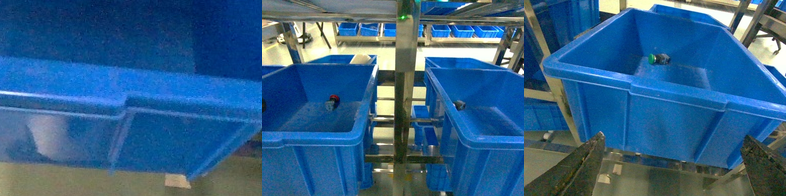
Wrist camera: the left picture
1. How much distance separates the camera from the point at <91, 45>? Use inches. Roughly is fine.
It's about 17in away.
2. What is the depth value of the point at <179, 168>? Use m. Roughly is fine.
0.34m.
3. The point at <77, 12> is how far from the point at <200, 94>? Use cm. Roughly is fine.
It's about 28cm.
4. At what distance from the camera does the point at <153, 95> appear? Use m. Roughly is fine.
0.21m or so.
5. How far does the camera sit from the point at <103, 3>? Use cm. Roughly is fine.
The depth is 47cm.
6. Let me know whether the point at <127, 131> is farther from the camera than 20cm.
yes
